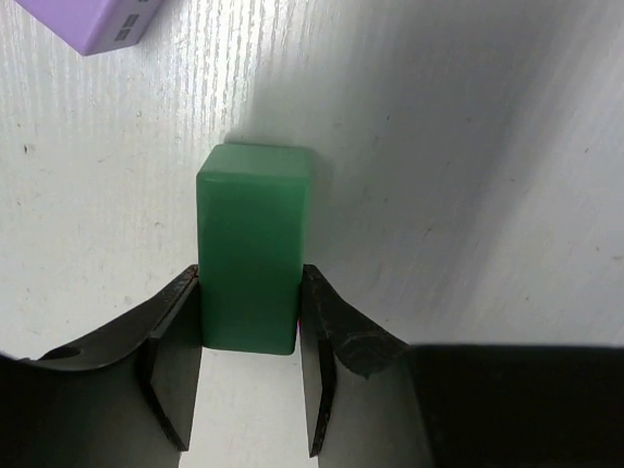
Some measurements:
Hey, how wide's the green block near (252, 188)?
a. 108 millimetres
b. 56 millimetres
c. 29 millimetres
c

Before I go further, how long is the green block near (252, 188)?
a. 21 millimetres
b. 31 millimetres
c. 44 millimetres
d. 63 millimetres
d

